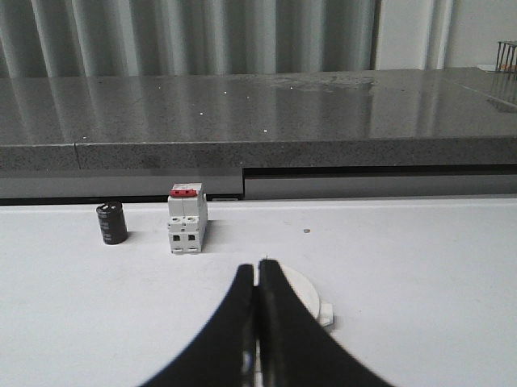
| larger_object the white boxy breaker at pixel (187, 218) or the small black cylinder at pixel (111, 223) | The white boxy breaker |
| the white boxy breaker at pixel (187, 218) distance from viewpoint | 0.46 m |
